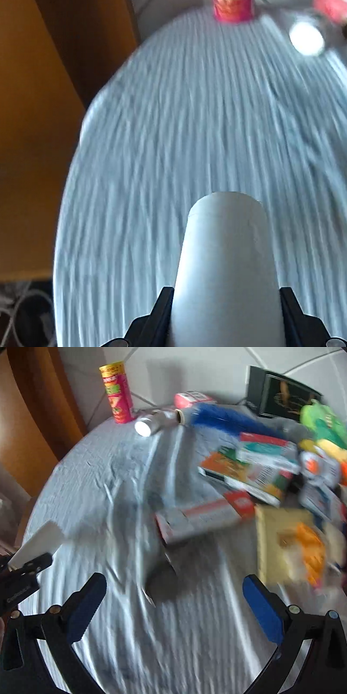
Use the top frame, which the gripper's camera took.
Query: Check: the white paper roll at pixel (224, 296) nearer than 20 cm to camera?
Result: Yes.
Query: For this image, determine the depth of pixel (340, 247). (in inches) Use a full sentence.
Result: Looking through the camera, pixel (340, 247) is about 5.7 in away.
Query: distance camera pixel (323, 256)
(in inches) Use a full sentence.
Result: Pixel (323, 256) has a depth from the camera of 5.7 in.
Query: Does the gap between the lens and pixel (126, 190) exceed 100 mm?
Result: Yes.
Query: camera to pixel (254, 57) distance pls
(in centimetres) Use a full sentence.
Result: The z-distance from the camera to pixel (254, 57) is 28.9 cm.
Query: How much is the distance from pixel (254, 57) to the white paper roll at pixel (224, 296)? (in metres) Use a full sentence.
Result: The Euclidean distance from pixel (254, 57) to the white paper roll at pixel (224, 296) measures 0.287 m.
